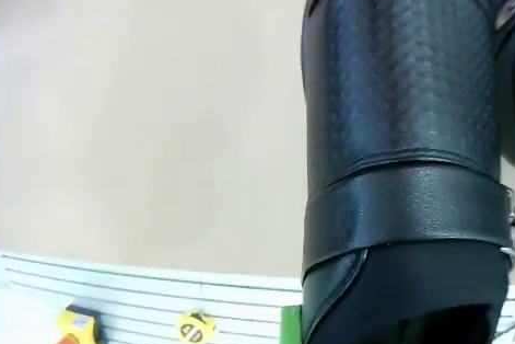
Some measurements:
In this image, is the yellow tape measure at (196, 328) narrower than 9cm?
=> Yes.
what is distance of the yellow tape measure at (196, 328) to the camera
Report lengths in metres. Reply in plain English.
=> Seen from the camera, the yellow tape measure at (196, 328) lies at a depth of 0.595m.
